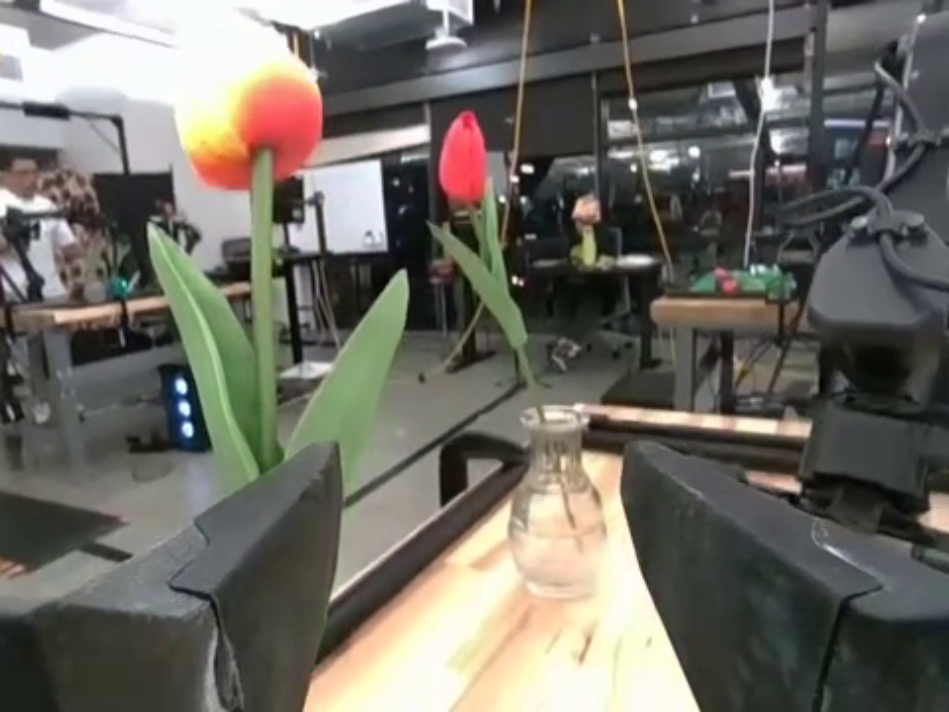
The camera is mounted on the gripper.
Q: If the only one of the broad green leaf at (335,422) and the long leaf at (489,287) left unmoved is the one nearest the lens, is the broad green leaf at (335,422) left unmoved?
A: yes
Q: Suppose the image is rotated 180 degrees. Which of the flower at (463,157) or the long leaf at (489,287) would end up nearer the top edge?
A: the long leaf
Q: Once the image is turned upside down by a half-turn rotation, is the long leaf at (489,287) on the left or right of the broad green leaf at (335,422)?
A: left
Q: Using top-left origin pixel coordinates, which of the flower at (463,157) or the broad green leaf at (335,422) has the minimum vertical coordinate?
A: the flower
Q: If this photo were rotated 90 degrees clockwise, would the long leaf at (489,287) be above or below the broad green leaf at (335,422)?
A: below
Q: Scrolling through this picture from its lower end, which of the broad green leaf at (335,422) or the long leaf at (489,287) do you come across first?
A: the broad green leaf
